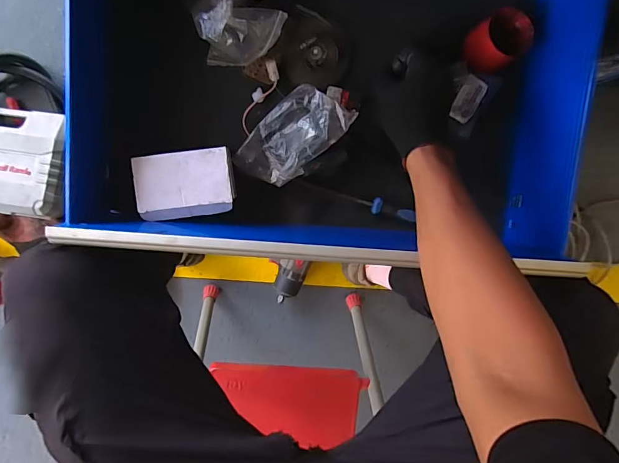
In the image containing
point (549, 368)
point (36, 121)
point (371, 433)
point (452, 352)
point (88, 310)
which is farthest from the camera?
point (36, 121)

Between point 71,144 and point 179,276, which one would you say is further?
point 179,276

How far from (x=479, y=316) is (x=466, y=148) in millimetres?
295

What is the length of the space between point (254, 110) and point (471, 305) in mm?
359

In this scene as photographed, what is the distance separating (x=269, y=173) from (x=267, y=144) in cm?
4.0

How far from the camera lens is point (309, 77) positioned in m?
0.534

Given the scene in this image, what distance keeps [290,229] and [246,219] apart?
0.211 ft

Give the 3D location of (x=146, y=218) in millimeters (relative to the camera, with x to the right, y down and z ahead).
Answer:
(-211, -17, 491)

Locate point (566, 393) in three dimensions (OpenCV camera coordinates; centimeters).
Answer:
(18.0, 11.4, 30.2)

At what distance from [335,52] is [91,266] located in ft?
1.351

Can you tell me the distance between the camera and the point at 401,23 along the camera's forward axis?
1.905 ft

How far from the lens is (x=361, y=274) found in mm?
886

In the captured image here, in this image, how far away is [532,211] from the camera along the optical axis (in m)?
0.546

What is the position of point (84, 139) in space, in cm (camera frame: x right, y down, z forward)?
(-27.0, -11.0, 44.9)

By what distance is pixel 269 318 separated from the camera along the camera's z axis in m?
0.996

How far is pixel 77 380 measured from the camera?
0.381 metres

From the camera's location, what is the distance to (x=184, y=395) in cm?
45.3

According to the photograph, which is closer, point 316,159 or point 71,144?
point 71,144

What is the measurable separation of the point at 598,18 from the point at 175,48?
1.710ft

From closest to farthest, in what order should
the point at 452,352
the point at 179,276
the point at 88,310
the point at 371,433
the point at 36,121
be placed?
the point at 452,352, the point at 88,310, the point at 371,433, the point at 36,121, the point at 179,276

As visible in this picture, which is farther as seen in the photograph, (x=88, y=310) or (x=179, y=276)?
(x=179, y=276)

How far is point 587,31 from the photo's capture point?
476mm

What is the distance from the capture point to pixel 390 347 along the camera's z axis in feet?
3.364
